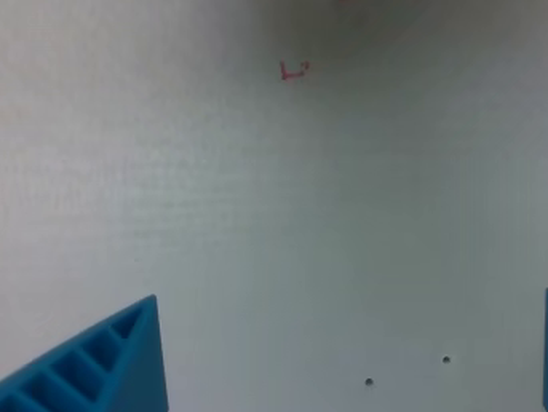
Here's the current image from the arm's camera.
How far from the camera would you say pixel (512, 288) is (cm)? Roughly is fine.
About 46 centimeters from the camera.
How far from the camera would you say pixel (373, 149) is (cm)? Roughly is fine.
About 43 centimeters from the camera.
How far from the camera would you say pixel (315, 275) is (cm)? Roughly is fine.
About 46 centimeters from the camera.
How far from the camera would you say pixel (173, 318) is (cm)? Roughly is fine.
About 47 centimeters from the camera.
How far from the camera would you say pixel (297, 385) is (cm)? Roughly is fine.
About 48 centimeters from the camera.
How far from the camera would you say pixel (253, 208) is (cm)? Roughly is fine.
About 44 centimeters from the camera.
